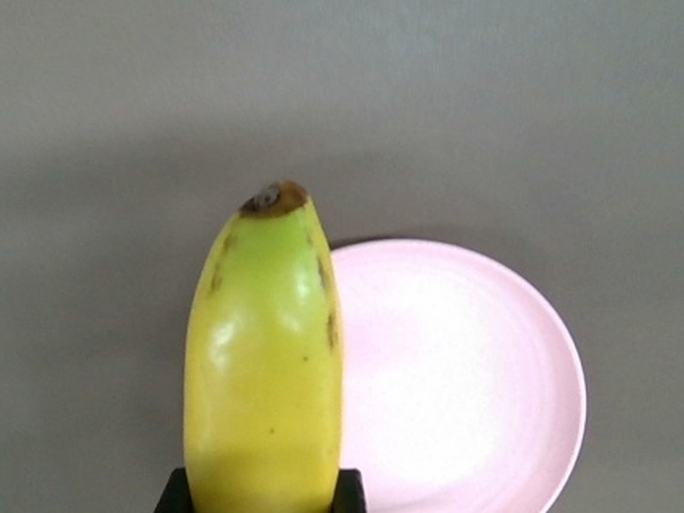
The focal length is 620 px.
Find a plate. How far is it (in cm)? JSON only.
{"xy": [461, 387], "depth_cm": 31.7}
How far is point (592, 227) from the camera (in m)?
0.304
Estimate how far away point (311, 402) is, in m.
0.128
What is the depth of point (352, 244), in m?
0.302
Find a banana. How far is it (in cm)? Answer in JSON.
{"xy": [263, 418], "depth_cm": 12.6}
